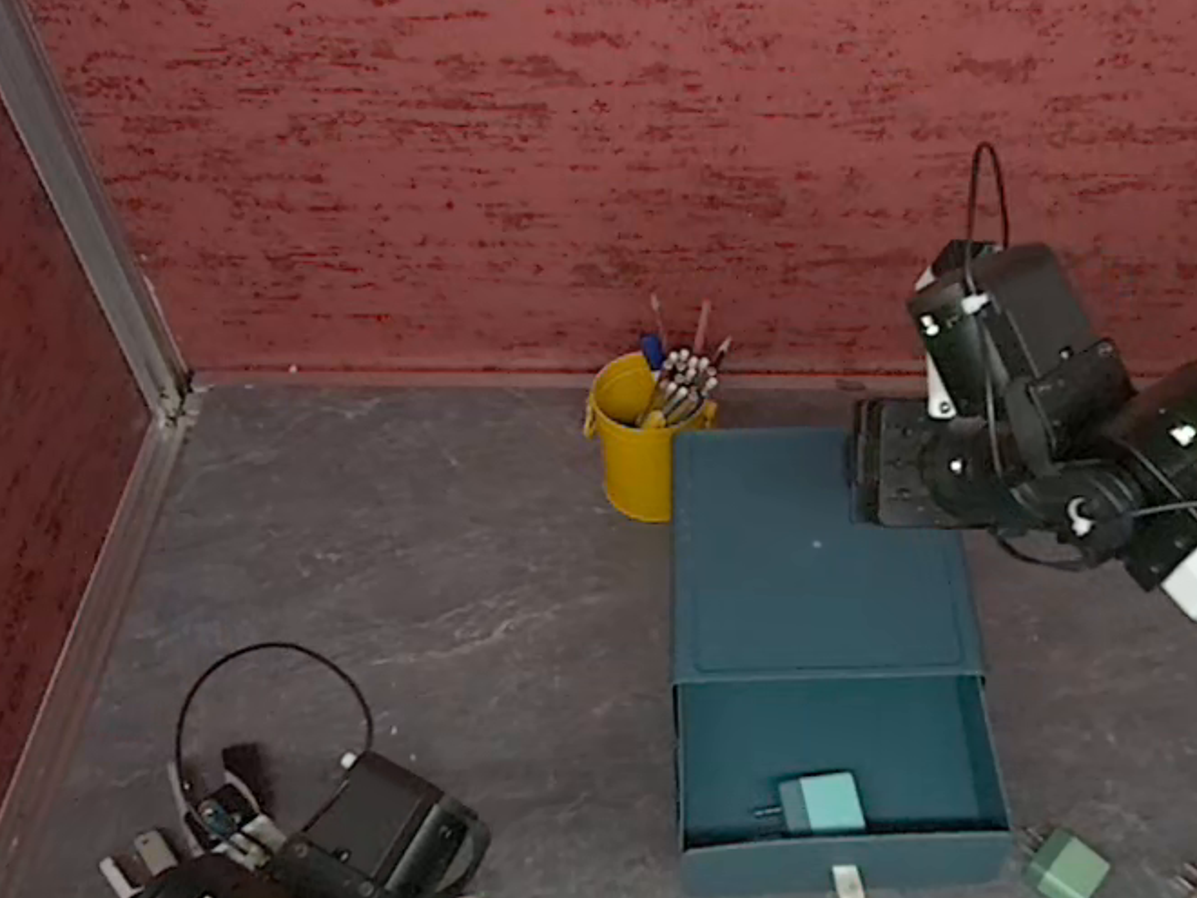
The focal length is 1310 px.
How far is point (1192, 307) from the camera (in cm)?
120.7
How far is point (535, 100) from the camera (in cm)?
103.6
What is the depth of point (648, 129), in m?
1.057
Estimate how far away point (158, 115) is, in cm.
105.1
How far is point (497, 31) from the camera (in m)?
0.981
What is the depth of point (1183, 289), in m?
1.189
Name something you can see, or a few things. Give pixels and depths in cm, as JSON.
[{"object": "pens in bucket", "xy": [690, 378], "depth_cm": 100.4}]
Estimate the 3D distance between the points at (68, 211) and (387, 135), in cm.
27.6
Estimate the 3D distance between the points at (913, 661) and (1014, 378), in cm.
26.3
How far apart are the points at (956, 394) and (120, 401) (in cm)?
92.0
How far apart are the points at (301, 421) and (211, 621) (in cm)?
22.5
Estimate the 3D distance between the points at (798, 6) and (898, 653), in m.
0.496
